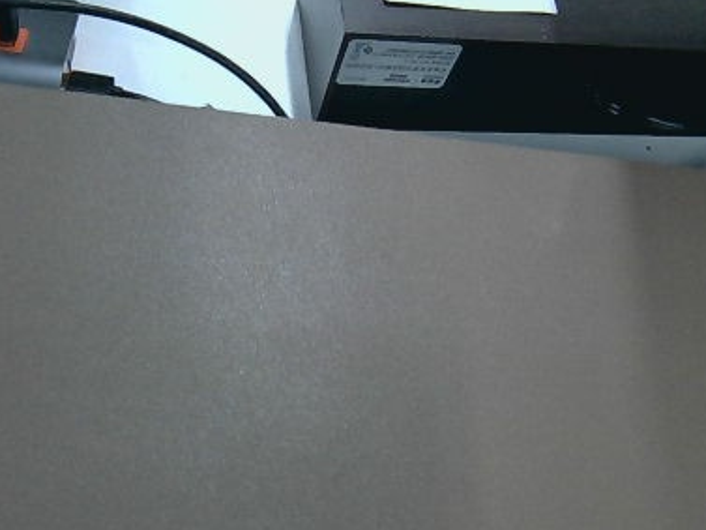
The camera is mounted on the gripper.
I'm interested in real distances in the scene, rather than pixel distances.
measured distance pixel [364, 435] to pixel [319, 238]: 2.6 in
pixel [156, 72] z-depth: 15.7 in
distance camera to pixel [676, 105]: 17.1 in
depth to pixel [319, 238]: 10.9 in
